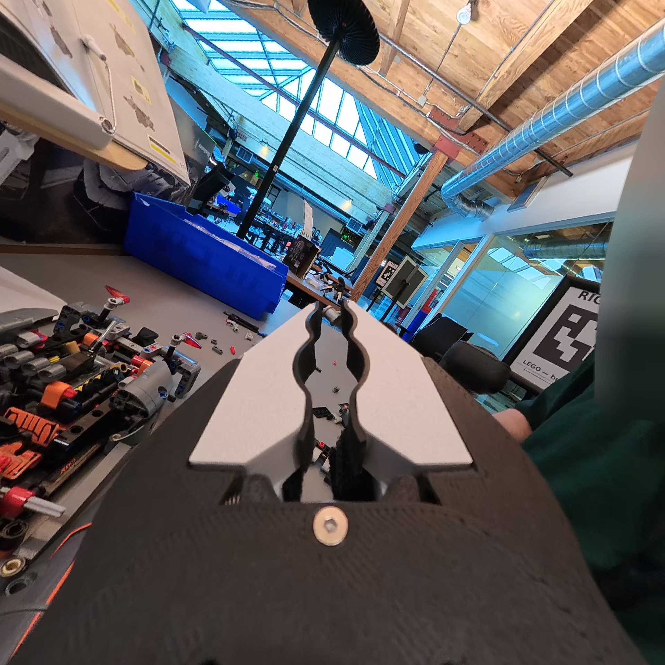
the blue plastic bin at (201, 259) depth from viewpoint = 0.506 meters
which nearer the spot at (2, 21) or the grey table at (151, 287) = The spot at (2, 21)
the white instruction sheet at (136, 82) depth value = 0.295 meters
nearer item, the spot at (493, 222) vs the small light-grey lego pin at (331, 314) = The small light-grey lego pin at (331, 314)
